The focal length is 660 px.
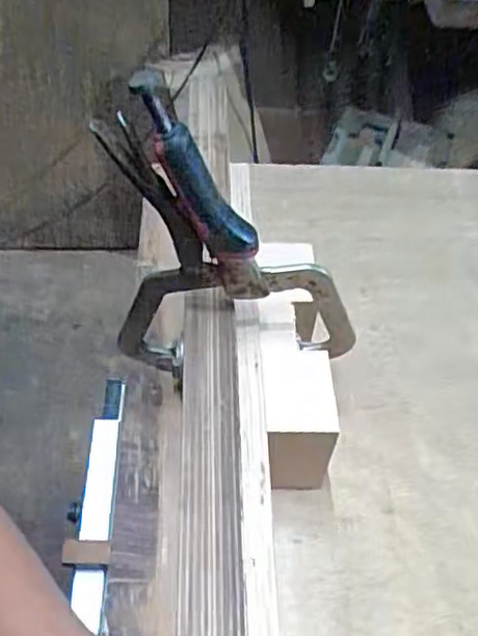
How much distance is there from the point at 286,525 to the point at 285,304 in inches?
6.32

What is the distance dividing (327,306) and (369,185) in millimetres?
272

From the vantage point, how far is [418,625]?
44.0 cm

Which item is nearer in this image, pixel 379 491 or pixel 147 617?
pixel 147 617

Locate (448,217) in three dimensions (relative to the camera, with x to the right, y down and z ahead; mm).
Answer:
(213, -103, 696)

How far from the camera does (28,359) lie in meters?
1.650

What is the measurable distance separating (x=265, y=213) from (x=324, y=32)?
3.378 feet

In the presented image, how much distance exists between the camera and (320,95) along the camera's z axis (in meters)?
1.712

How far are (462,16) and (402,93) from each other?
0.733 ft

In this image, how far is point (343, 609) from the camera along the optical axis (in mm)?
439

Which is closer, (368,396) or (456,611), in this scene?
(456,611)

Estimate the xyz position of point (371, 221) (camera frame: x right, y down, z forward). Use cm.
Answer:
(13.1, -9.6, 66.9)

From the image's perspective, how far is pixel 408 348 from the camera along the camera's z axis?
58.3 centimetres

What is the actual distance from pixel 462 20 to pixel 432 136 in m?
0.301

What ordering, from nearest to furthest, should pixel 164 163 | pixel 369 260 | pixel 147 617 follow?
pixel 164 163
pixel 147 617
pixel 369 260

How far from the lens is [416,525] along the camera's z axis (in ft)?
1.590

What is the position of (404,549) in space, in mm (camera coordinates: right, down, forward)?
(116, 163, 473)

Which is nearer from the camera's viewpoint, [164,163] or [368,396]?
[164,163]

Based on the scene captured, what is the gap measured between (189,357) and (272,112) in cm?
144.4

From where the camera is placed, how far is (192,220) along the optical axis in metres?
0.401

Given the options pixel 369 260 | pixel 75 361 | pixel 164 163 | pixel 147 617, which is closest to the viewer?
pixel 164 163

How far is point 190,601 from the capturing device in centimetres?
34.1

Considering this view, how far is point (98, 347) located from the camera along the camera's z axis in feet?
5.360
